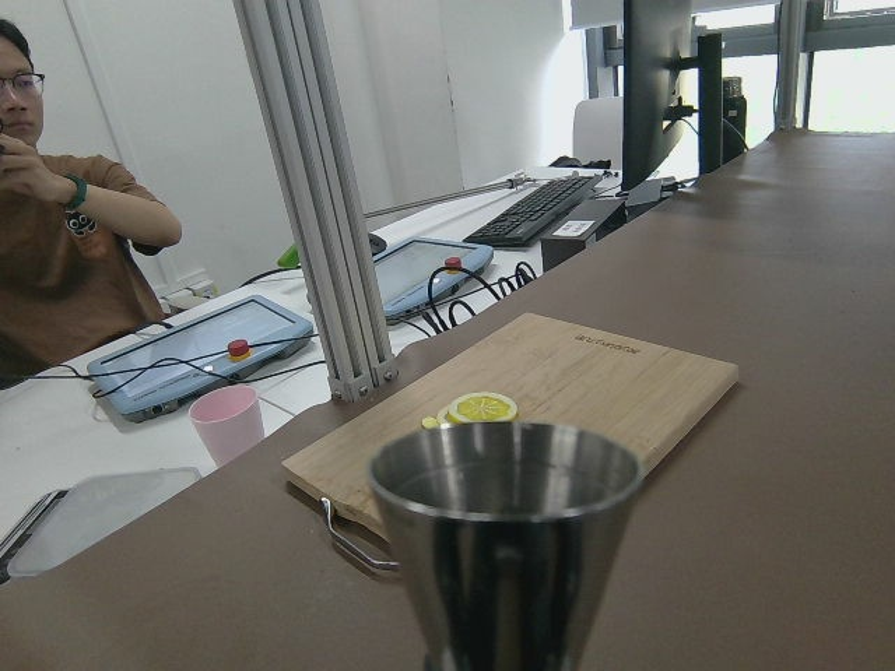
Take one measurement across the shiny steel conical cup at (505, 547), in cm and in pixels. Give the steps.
Actual size: about 3.8 cm
Edges: (392, 547), (616, 547)
Size in the image = 616 - 392 = 224 px
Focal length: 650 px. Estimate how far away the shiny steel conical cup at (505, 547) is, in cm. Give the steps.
Depth = focal length * actual size / size in the image = 650 * 3.8 / 224 = 11.0 cm
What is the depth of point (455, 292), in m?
1.11
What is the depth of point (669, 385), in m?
0.56
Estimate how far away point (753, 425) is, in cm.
52.0
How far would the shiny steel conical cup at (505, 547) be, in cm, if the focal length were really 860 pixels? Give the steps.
Depth = focal length * actual size / size in the image = 860 * 3.8 / 224 = 14.6 cm
